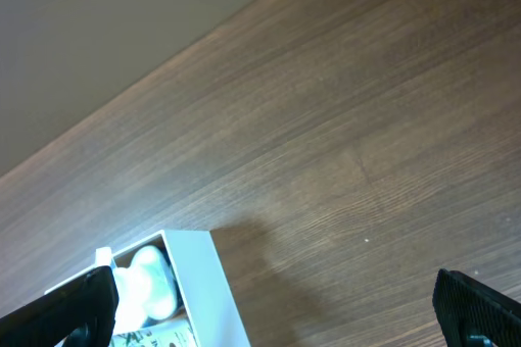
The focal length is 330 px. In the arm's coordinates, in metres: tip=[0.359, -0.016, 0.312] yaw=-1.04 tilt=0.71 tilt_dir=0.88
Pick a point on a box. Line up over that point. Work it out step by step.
Box: at (210, 307)
Going straight down, the gripper lands at: (360, 251)
Gap right in the image ~ -0.165 m
Gap up in the image ~ -0.064 m
Image right, in the arm's axes = (cos(yaw), sin(yaw)) = (cos(-1.04), sin(-1.04)) = (0.506, -0.862)
Image up, in the arm's axes = (-sin(yaw), cos(yaw)) = (0.862, 0.506)
Move = gap right * image right + gap up * image up = -0.165 * (0.506, -0.862) + (-0.064) * (0.862, 0.506) = (-0.139, 0.110) m
Goal = tip + move = (0.359, -0.016) + (-0.139, 0.110) = (0.220, 0.094) m
Distance to move = sqrt((-0.139)**2 + 0.110**2) = 0.177 m
Lined up before the move (within 0.02 m)? 0.177 >= 0.02, so no
